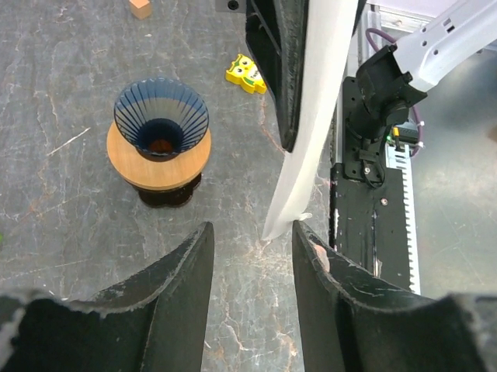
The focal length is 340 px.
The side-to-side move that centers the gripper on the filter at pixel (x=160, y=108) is 11 cm to the left.
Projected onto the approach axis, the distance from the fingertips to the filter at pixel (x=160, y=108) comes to 24 cm.
